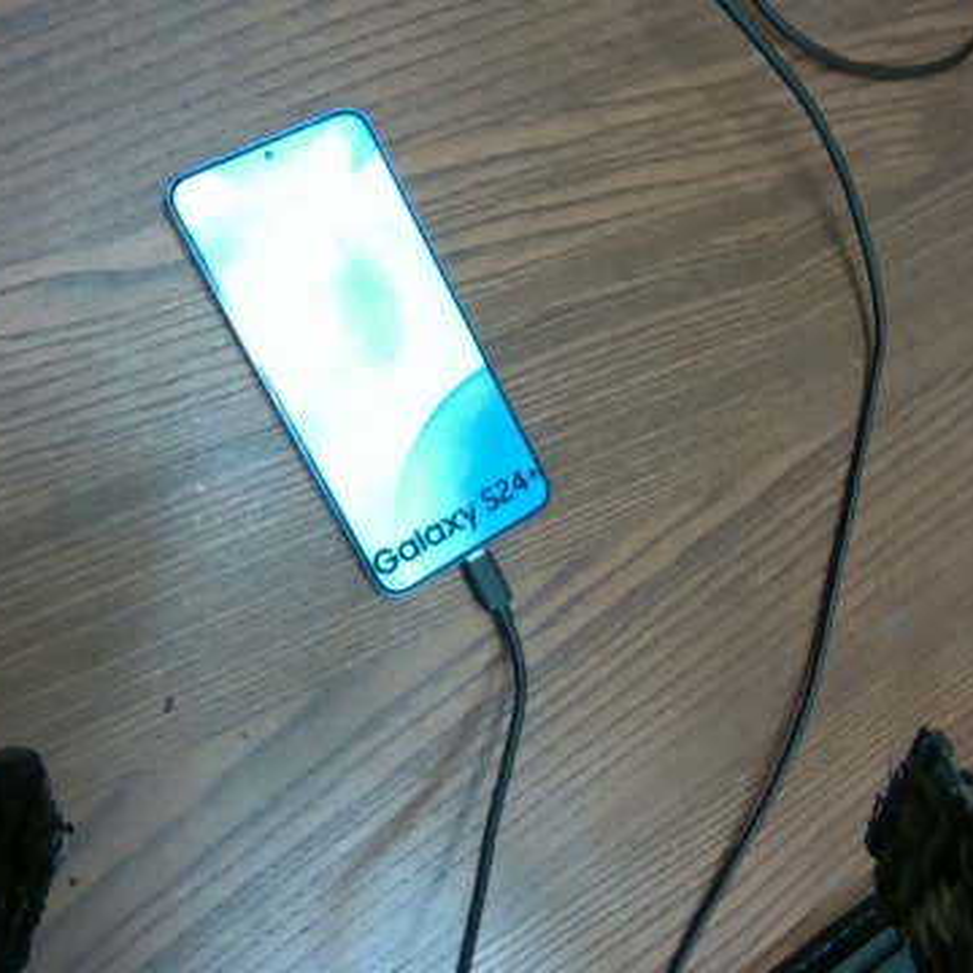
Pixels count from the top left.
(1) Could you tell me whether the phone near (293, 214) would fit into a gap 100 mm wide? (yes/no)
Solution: yes
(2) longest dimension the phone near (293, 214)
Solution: 156 mm
